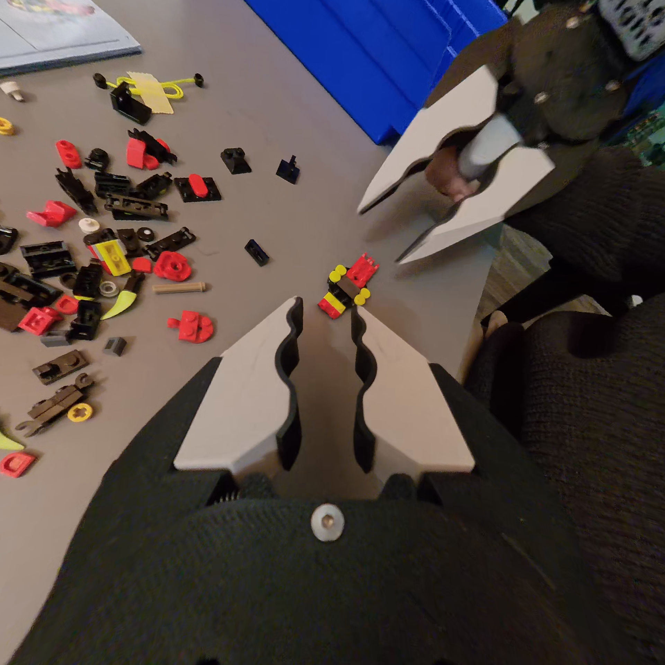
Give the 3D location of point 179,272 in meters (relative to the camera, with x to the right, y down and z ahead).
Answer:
(-0.085, -0.033, 0.155)

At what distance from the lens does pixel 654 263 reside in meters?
0.279

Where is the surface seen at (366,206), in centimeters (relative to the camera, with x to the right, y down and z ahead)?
(2.1, -7.5, 16.7)

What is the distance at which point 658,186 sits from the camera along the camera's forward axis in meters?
0.264

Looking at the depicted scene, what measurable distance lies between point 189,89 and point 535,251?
8.438 ft

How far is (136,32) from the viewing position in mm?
204

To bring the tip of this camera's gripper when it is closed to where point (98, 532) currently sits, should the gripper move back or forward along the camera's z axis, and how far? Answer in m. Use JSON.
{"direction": "back", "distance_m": 0.101}

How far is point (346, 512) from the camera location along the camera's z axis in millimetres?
52

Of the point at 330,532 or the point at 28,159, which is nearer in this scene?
the point at 330,532

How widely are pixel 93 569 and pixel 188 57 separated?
315 mm

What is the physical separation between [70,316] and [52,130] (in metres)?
0.111

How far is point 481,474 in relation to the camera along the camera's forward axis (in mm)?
62

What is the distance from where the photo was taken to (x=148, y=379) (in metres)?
0.136

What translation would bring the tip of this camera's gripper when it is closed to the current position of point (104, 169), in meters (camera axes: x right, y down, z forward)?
(-0.130, -0.078, 0.006)

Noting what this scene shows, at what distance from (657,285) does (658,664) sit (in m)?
0.328

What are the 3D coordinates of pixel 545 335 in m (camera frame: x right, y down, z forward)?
(0.184, 0.003, 0.241)

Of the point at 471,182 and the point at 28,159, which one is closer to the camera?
the point at 28,159

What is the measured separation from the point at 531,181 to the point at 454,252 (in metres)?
0.133

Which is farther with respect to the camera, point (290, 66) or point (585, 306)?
point (585, 306)

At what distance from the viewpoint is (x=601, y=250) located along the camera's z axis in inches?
11.61

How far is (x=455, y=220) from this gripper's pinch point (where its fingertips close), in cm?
8.9

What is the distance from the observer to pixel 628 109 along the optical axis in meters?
1.561

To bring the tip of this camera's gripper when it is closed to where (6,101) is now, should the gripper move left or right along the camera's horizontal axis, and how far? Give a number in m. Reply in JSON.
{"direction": "left", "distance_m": 0.174}

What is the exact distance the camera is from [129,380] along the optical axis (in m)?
0.132

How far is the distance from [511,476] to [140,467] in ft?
0.271

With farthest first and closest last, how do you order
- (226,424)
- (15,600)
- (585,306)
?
(585,306) > (15,600) > (226,424)

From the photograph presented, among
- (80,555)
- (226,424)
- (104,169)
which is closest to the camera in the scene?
(80,555)
